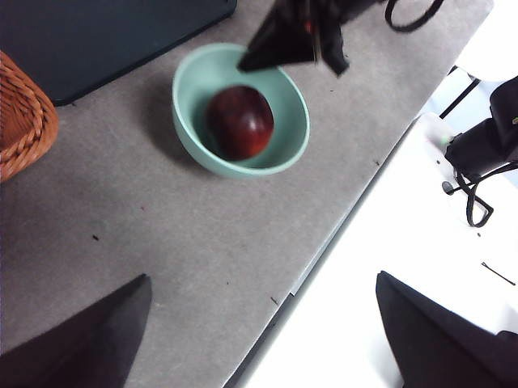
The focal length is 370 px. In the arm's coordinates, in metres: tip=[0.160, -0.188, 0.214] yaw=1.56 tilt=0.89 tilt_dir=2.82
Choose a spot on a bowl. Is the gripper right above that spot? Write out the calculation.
Bowl: pixel (240, 109)
Spot straight below the gripper: (180, 342)
Offset right in the picture: about 0.023 m
Offset up in the picture: about 0.181 m
Picture right, in the arm's axes = (cos(yaw), sin(yaw)) = (cos(1.56), sin(1.56)) = (0.011, 1.000)
Picture up, in the arm's axes = (-sin(yaw), cos(yaw)) = (-1.000, 0.011)
Move = offset right * picture right + offset up * picture up = 0.023 * (0.011, 1.000) + 0.181 * (-1.000, 0.011) = (-0.181, 0.025) m
Goal = tip + move = (0.160, -0.188) + (-0.181, 0.025) = (-0.021, -0.163) m
Length of the move = sqrt((-0.181)^2 + 0.025^2) = 0.183 m
Lined up (within 0.02 m)? 0.183 >= 0.02, so no
